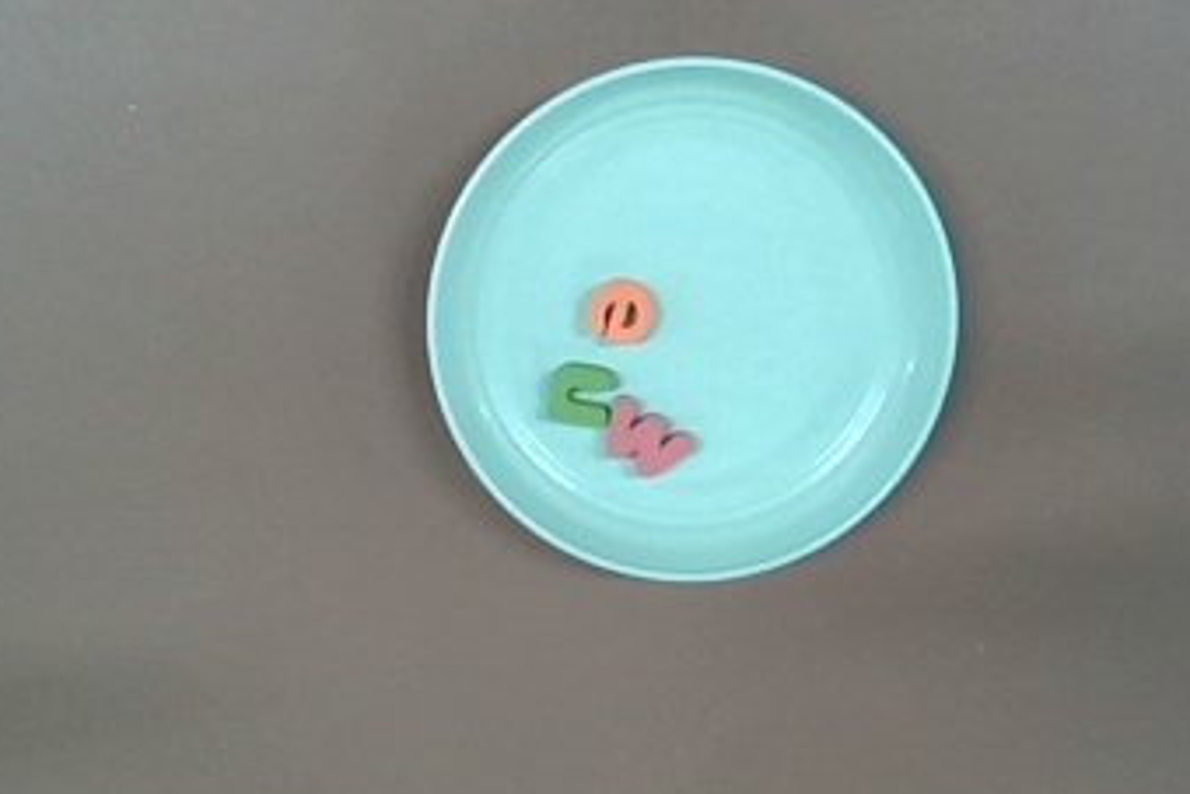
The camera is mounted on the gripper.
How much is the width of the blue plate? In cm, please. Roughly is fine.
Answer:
20
